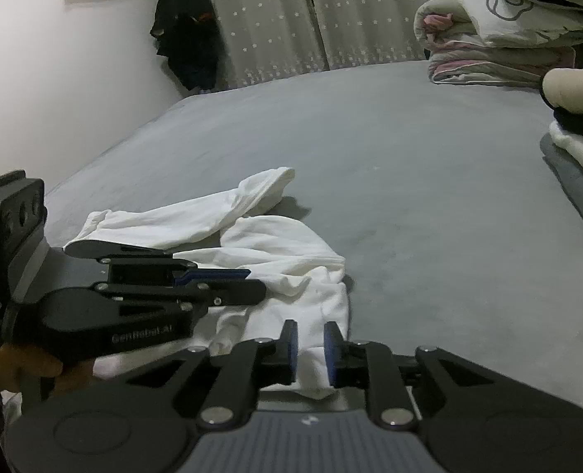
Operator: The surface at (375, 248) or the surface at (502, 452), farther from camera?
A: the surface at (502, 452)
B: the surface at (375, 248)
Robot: B
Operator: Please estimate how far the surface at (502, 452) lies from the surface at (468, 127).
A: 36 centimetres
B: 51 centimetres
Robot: B
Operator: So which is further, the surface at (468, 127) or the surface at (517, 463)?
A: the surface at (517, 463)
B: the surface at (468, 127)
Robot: B
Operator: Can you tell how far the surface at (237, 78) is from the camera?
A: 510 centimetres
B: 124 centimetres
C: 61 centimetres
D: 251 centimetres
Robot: D
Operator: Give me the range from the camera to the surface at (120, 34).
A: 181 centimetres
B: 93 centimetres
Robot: A
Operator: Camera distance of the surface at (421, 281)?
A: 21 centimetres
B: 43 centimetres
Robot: A
